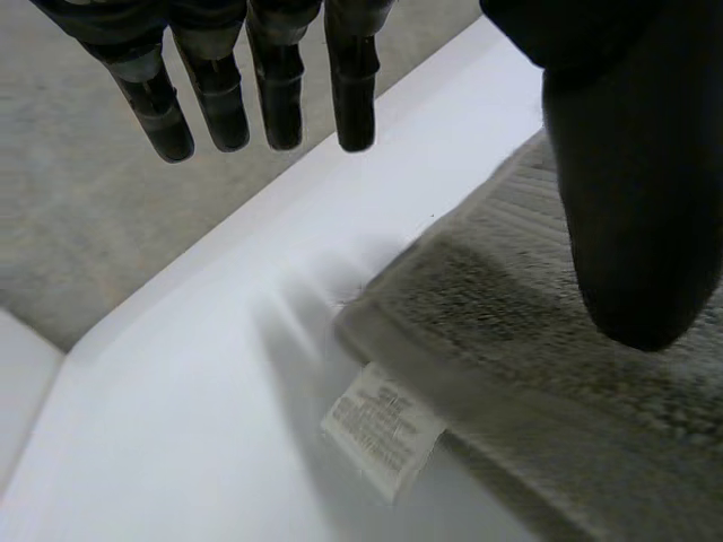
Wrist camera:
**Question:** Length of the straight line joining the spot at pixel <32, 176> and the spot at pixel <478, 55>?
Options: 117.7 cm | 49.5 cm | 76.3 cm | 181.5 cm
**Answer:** 49.5 cm

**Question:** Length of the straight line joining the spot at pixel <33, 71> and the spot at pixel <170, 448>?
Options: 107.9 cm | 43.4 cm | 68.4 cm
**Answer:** 43.4 cm

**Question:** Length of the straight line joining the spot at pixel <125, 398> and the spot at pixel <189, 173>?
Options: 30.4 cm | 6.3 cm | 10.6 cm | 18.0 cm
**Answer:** 30.4 cm

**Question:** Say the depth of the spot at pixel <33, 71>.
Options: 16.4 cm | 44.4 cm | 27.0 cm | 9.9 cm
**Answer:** 44.4 cm

